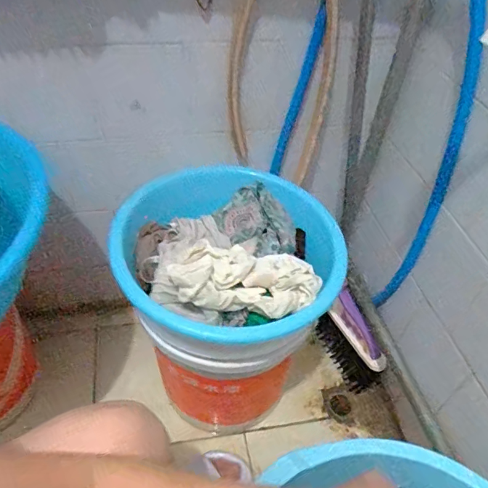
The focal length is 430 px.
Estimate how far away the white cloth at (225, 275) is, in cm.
59.1
